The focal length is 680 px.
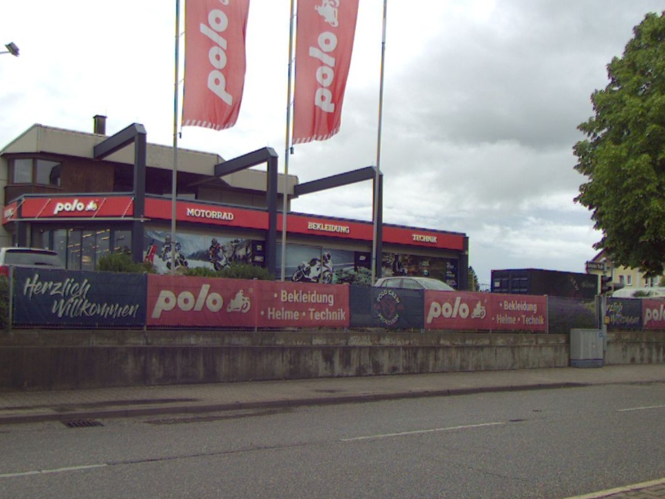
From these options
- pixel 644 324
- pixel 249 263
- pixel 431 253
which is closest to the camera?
pixel 644 324

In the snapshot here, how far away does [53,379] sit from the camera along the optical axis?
1120 cm

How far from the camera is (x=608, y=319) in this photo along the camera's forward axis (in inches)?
891

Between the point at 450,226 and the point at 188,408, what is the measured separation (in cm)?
3415

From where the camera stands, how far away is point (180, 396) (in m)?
10.6

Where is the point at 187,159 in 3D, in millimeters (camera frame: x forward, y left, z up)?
(37640, 8159, 4890)

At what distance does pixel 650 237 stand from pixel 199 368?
34.5 m

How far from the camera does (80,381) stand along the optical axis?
11494mm

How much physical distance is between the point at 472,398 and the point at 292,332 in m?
4.11

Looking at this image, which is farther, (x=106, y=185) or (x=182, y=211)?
(x=106, y=185)

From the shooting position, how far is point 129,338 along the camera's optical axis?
12.3m

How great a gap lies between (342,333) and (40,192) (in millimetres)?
20319

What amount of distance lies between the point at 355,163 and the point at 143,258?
53.7 feet

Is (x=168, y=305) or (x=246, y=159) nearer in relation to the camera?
(x=168, y=305)

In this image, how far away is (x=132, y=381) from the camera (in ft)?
39.1

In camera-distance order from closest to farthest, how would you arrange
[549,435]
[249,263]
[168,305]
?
[549,435] < [168,305] < [249,263]

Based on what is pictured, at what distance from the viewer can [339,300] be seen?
15.6 meters

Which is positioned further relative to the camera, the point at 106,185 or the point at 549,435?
the point at 106,185

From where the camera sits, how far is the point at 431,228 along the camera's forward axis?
4166cm

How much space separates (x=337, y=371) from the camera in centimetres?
1500

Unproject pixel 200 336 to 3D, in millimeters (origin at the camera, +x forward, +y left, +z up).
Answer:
(13231, 2643, -1667)

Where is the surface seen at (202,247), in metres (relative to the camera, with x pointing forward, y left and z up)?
(32.09, 6.31, 0.12)

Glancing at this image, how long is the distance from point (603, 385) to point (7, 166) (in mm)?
29010
